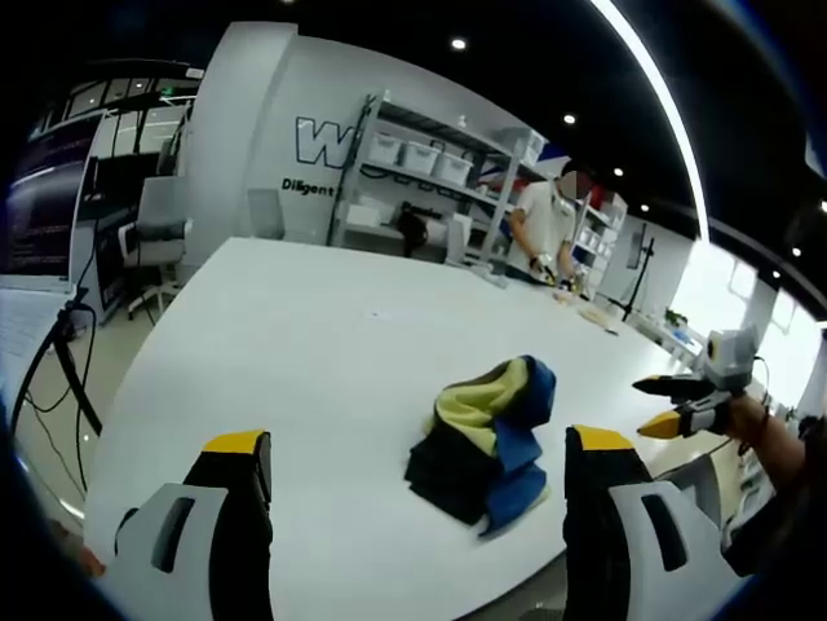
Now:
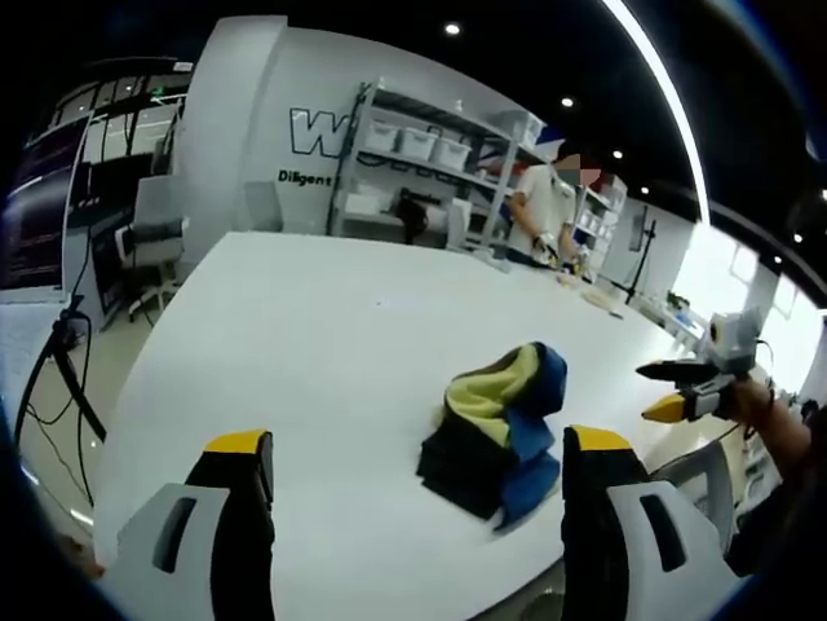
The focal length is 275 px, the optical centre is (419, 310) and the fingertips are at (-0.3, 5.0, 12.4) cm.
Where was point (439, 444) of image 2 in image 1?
[428, 451]
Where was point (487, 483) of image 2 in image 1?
[473, 490]
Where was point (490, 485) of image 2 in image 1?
[476, 493]
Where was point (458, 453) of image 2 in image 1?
[446, 460]
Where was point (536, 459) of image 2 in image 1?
[522, 470]
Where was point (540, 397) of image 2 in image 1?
[528, 409]
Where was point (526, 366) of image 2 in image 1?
[515, 379]
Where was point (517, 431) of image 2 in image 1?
[504, 441]
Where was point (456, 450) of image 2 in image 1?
[445, 458]
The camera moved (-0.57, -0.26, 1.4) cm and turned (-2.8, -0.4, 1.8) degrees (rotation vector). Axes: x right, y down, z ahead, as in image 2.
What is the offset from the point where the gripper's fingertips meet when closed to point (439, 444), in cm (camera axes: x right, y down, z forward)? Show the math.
Same point in image 1: (428, 451)
Lens distortion: too large to triangulate
Depth by eye ≈ 28.8 cm
Right of the camera ≈ 2.3 cm
Down from the camera ≈ 15.3 cm
From the fingertips = (right, down, depth) - fingertips = (2.3, 15.3, 28.8) - (-0.3, 5.0, 12.4) = (2.6, 10.3, 16.4) cm
Between the fingers? no
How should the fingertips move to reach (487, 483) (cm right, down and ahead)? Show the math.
Same point in image 1: (473, 490)
Lens distortion: too large to triangulate
Depth by eye ≈ 26.4 cm
Right of the camera ≈ 7.9 cm
Down from the camera ≈ 19.8 cm
From the fingertips = (right, down, depth) - fingertips = (7.9, 19.8, 26.4) - (-0.3, 5.0, 12.4) = (8.2, 14.8, 14.0) cm
Between the fingers? no
